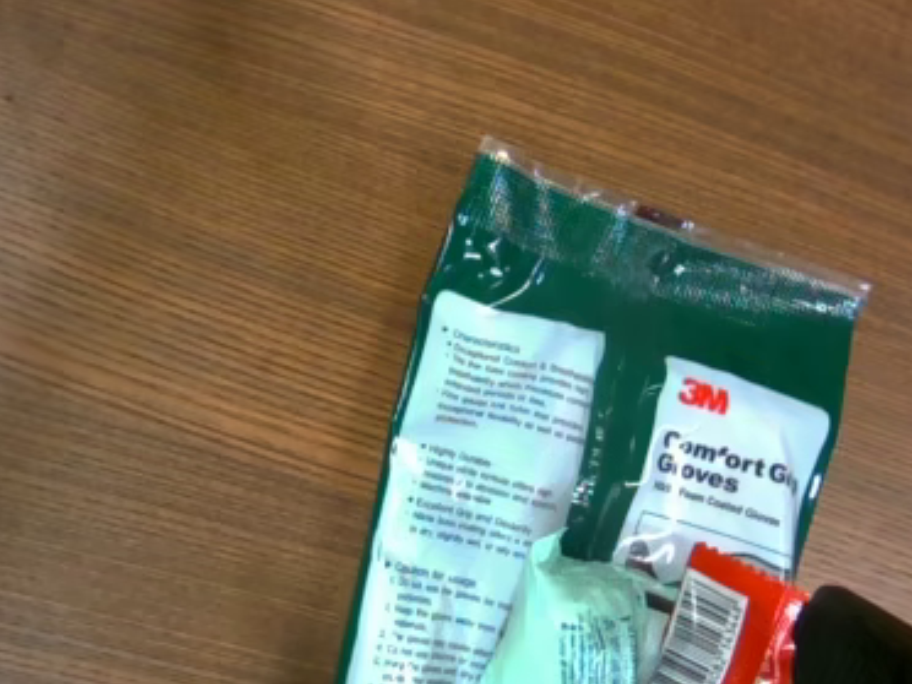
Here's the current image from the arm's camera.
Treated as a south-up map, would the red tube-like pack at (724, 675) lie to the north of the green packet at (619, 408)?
yes
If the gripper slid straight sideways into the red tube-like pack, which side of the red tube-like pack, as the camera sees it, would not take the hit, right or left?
right
